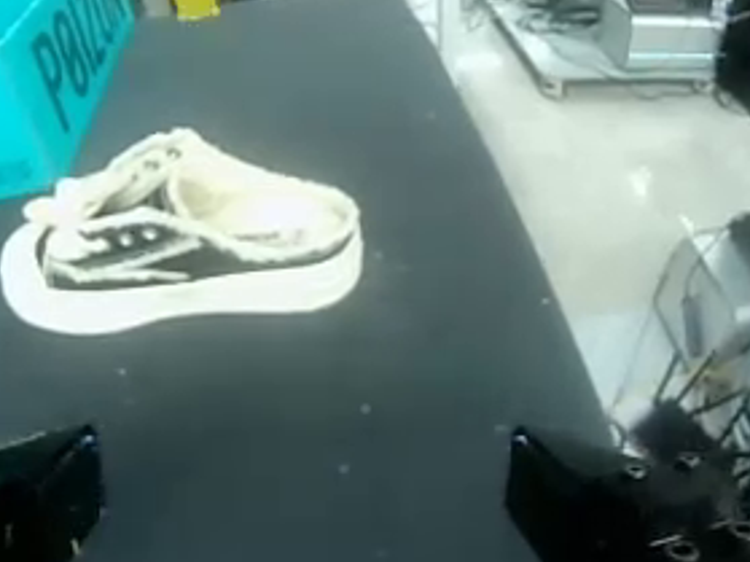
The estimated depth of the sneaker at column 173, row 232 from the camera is 319 millimetres.
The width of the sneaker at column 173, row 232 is 118 millimetres.
